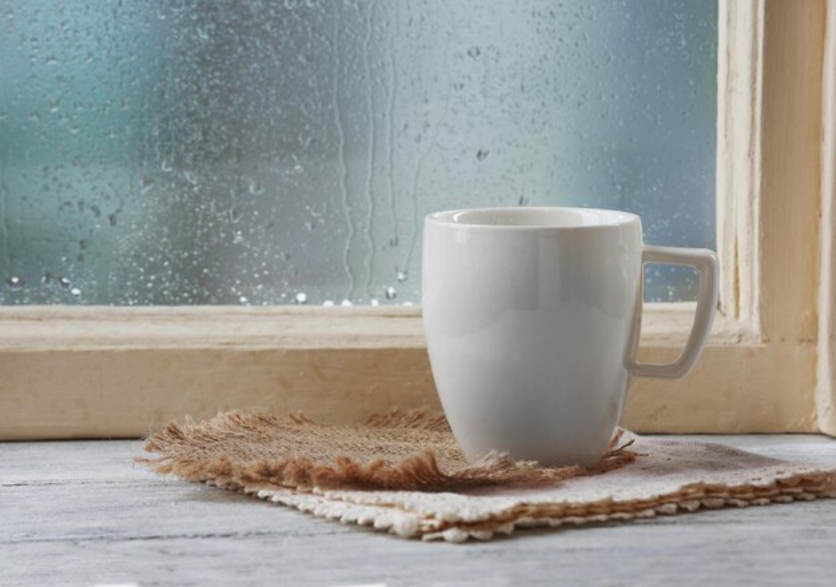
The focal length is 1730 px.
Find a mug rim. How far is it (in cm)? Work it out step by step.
Position in the image: (532, 211)
Edges: (425, 219), (639, 219)
Apparent span = 639 − 425 = 214 px
Real span ≈ 8.7 cm
Depth = focal length × real span ÷ apparent span = 1730 × 8.7 ÷ 214 = 70.3 cm
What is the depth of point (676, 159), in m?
0.799
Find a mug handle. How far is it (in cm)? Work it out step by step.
Position in the image: (700, 316)
Edges: (663, 378), (695, 248)
Apparent span = √((695 − 663)² + (378 − 248)²) = 134 px
Real span ≈ 5.3 cm
Depth = focal length × real span ÷ apparent span = 1730 × 5.3 ÷ 134 = 68.4 cm
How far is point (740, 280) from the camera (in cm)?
77.9
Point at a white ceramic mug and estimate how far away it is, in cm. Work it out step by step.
Position in the image: (542, 326)
Edges: (446, 414), (641, 238)
Apparent span = √((641 − 446)² + (414 − 238)²) = 263 px
Real span ≈ 10.0 cm
Depth = focal length × real span ÷ apparent span = 1730 × 10.0 ÷ 263 = 65.8 cm
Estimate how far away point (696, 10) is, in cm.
79.3
